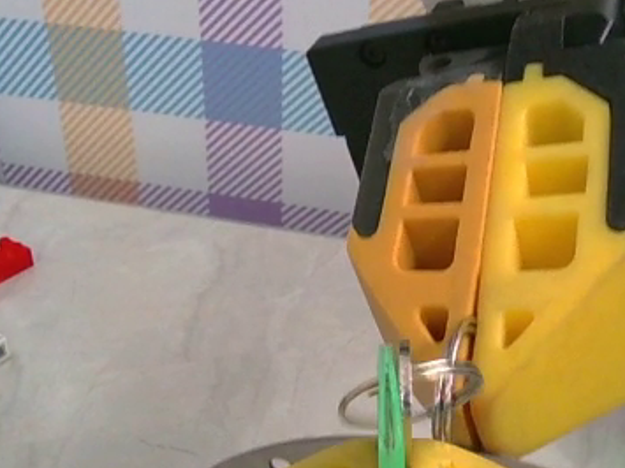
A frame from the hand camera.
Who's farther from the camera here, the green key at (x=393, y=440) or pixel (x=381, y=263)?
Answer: Pixel (x=381, y=263)
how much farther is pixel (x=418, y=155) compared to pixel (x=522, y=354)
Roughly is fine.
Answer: 3 centimetres
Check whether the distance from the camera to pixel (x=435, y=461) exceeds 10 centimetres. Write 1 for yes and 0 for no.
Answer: 0
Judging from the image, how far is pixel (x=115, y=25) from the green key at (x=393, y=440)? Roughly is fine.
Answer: 75 centimetres
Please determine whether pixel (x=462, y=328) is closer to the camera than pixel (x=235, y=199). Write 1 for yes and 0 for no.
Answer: 1
